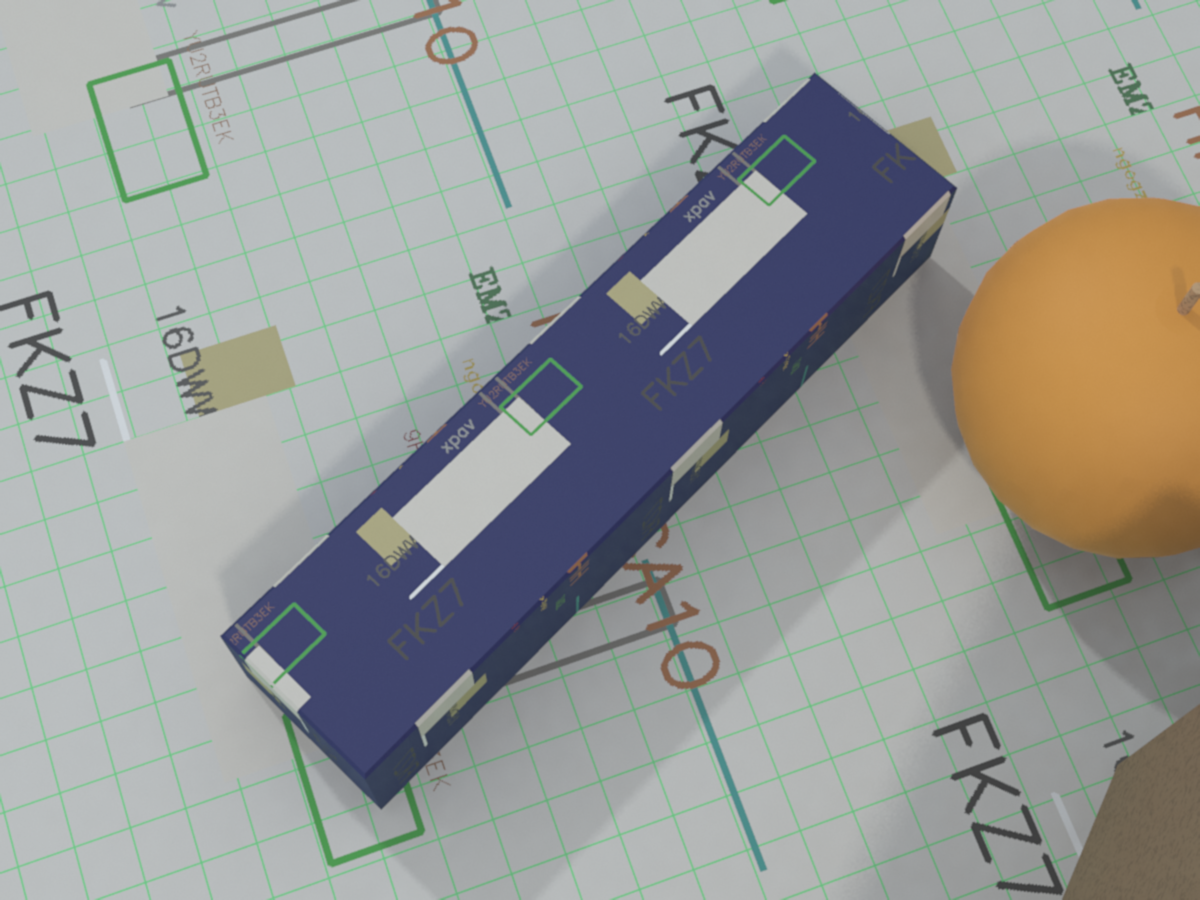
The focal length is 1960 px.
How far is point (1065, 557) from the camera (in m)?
0.449
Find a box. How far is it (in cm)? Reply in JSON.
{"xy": [590, 439], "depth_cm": 41.8}
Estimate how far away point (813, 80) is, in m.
0.449
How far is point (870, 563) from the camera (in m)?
0.448
